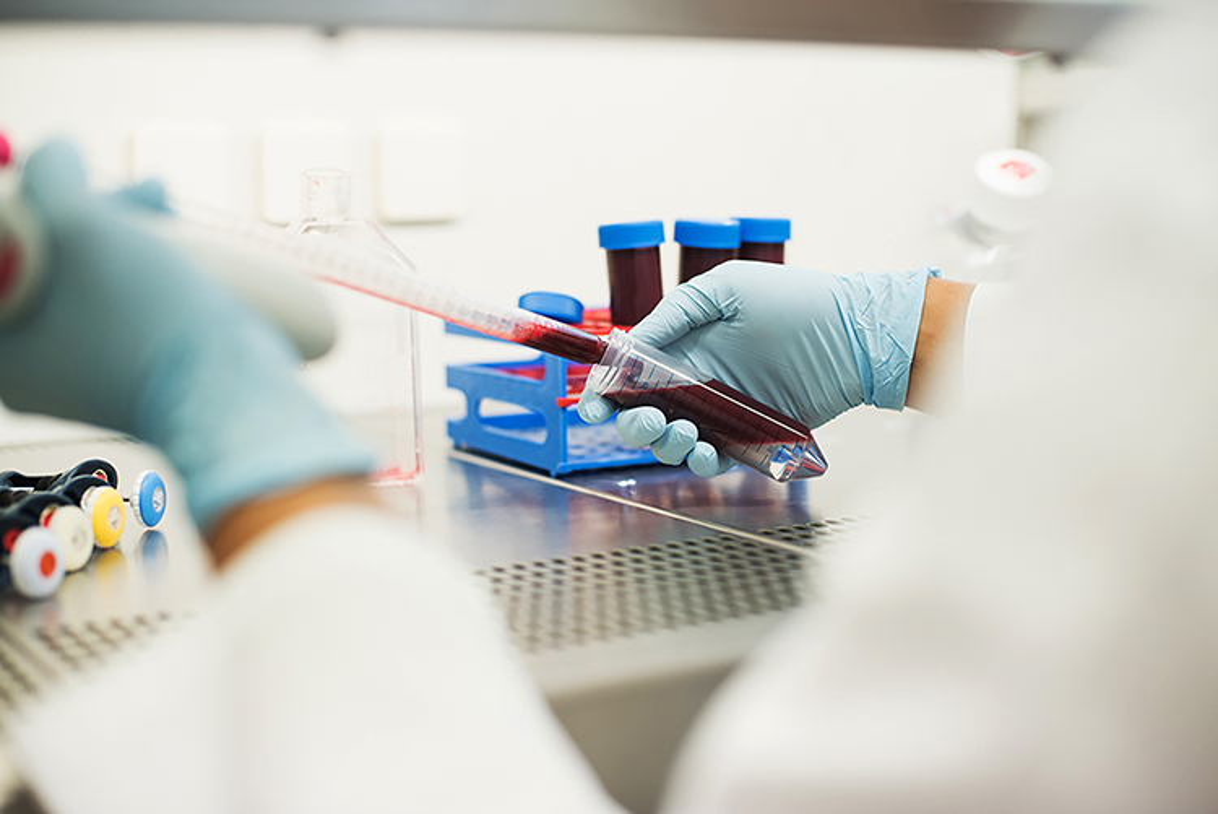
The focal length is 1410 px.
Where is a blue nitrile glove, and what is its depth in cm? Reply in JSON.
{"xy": [777, 348], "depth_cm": 81.3}
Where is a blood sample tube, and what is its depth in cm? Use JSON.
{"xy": [632, 268], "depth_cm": 82.6}
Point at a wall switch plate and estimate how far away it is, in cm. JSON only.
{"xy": [419, 171], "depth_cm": 101.2}
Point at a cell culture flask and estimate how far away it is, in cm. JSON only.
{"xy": [367, 338], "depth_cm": 84.1}
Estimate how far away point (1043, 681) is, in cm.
43.3
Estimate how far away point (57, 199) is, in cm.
47.4
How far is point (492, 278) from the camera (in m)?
1.054
